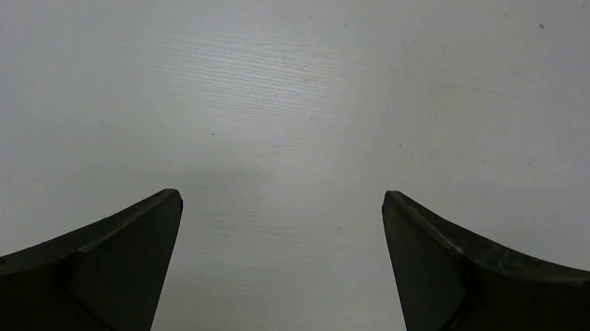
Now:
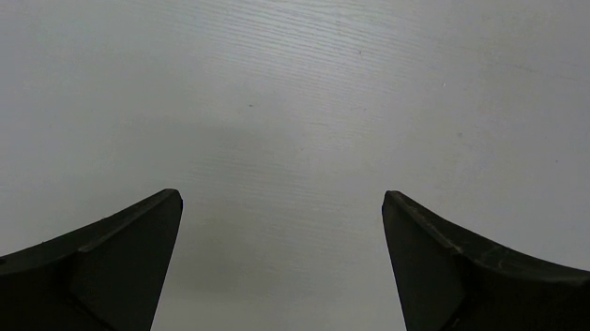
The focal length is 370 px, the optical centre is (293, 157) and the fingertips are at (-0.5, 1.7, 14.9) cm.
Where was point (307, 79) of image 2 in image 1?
[261, 107]
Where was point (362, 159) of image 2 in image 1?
[317, 174]
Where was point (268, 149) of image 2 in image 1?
[232, 173]
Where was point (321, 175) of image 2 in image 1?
[282, 192]
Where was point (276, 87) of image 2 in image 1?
[234, 116]
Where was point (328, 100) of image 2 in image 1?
[282, 124]
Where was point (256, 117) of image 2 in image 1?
[219, 144]
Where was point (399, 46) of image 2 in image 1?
[338, 73]
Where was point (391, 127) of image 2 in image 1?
[339, 143]
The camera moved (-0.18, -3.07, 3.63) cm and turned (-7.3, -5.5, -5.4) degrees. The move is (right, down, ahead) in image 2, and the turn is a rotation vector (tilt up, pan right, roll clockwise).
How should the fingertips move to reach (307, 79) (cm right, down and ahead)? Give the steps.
Match in image 1: (261, 107)
Lens distortion: small
Corrected for the turn = (261, 107) rotated by (7.3, 5.5, 5.4) degrees = (303, 57)
Disparity in y = 57 - 79 = -22 px
Pixels from centre = 57 - 157 = -100 px
Depth = (focal length * move down - pixels from centre * move ahead) / disparity = (370 * (-3.07) - (-100) * 3.63) / (-22) = (-1135.9 - (-363)) / (-22) = -772.9 / (-22) = 35.1 cm
Right of the camera = (x - centre x) * depth / focal length = (307 - 293) * 35.1 / 370 = 1.3 cm
Down from the camera = (y - centre y) * depth / focal length = (79 - 157) * 35.1 / 370 = -7.4 cm
Offset = (right, down, depth) - fingertips = (1.3, -7.4, 35.1) - (-0.5, 1.7, 14.9) = (1.8, -9.1, 20.2) cm
Between the fingers? no
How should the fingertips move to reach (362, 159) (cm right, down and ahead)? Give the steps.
Match in image 1: (317, 174)
Lens distortion: small
Corrected for the turn = (317, 174) rotated by (7.3, 5.5, 5.4) degrees = (354, 131)
Disparity in y = 131 - 159 = -28 px
Pixels from centre = 131 - 157 = -26 px
Depth = (focal length * move down - pixels from centre * move ahead) / disparity = (370 * (-3.07) - (-26) * 3.63) / (-28) = (-1135.9 - (-94.38)) / (-28) = -1041.52 / (-28) = 37.2 cm
Right of the camera = (x - centre x) * depth / focal length = (362 - 293) * 37.2 / 370 = 6.9 cm
Down from the camera = (y - centre y) * depth / focal length = (159 - 157) * 37.2 / 370 = 0.2 cm
Offset = (right, down, depth) - fingertips = (6.9, 0.2, 37.2) - (-0.5, 1.7, 14.9) = (7.4, -1.5, 22.3) cm
Between the fingers? no
